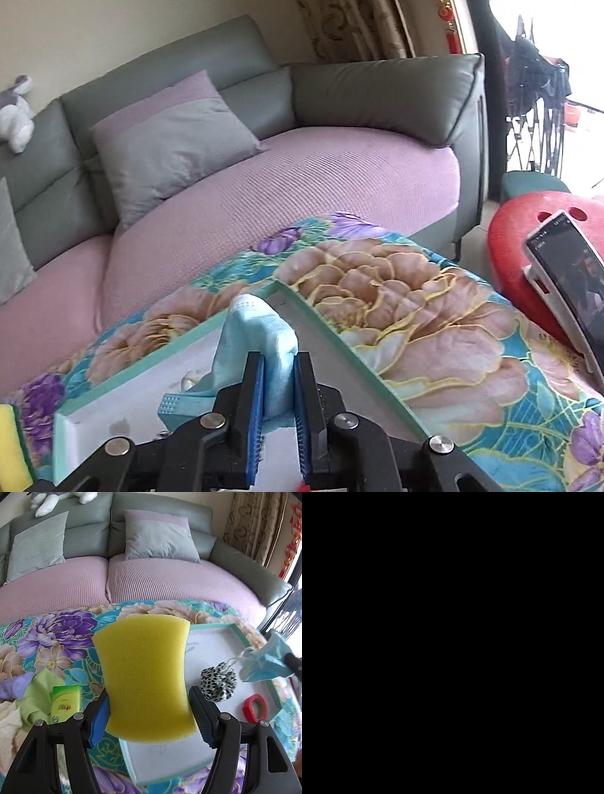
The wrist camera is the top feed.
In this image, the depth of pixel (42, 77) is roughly 77 centimetres.
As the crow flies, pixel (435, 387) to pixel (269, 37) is 152 centimetres.
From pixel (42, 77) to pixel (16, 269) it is 80 centimetres.
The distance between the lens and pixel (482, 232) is 87 centimetres.
